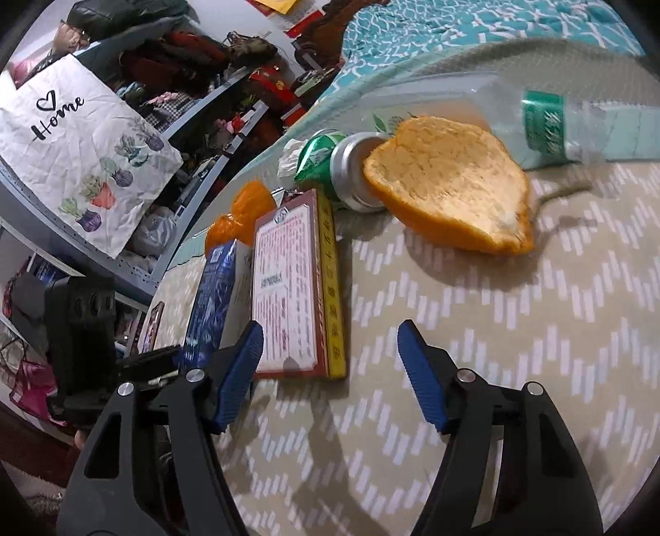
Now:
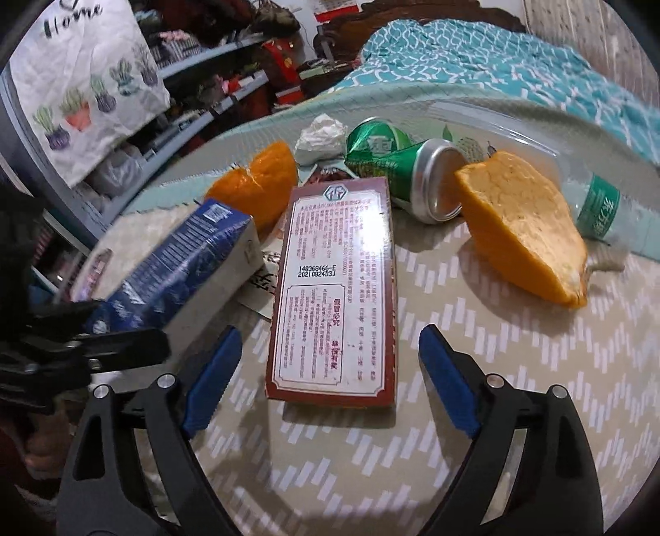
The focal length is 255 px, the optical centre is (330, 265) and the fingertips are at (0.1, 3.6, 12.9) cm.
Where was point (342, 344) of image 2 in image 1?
[288, 331]
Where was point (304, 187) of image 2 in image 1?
[265, 216]
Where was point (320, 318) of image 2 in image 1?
[274, 315]
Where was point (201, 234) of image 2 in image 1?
[210, 273]
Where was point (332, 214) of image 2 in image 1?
[278, 233]
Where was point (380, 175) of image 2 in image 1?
[312, 188]
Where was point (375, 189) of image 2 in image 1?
[305, 203]
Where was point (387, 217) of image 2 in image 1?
[314, 224]
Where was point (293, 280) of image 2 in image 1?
[258, 290]
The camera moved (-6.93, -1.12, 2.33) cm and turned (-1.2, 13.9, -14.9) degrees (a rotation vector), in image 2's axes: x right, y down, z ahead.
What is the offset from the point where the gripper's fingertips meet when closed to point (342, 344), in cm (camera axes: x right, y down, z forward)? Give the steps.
Same point in image 1: (288, 331)
Lens distortion: small
Corrected for the turn = (288, 331) rotated by (1.2, -13.9, 14.9) degrees = (205, 308)
Disparity in x = 205 - 342 = -137 px
Pixels from centre = 205 - 330 = -125 px
Depth = (focal length * move right - pixels from centre * move ahead) / disparity = (255 * (-6.93) - (-125) * 2.33) / (-137) = (-1767.15 - (-291.25)) / (-137) = -1475.9 / (-137) = 10.8 cm
Right of the camera ~ 0.5 cm
Down from the camera ~ 3.5 cm
From the fingertips = (right, down, depth) - fingertips = (0.5, 3.5, 10.8) - (0.1, 3.6, 12.9) = (0.4, -0.1, -2.1) cm
Between the fingers? yes
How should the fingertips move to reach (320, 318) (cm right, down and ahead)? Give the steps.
Same point in image 1: (274, 315)
Lens distortion: small
Corrected for the turn = (274, 315) rotated by (1.2, -13.9, 14.9) degrees = (193, 288)
Disparity in x = 193 - 320 = -127 px
Pixels from centre = 193 - 330 = -137 px
Depth = (focal length * move right - pixels from centre * move ahead) / disparity = (255 * (-6.93) - (-137) * 2.33) / (-127) = (-1767.15 - (-319.21)) / (-127) = -1447.94 / (-127) = 11.4 cm
Right of the camera = (x - centre x) * depth / focal length = (320 - 330) * 11.4 / 255 = -0.4 cm
Down from the camera = (y - centre y) * depth / focal length = (318 - 265) * 11.4 / 255 = 2.4 cm
From the fingertips = (right, down, depth) - fingertips = (-0.4, 2.4, 11.4) - (0.1, 3.6, 12.9) = (-0.5, -1.2, -1.5) cm
Between the fingers? maybe
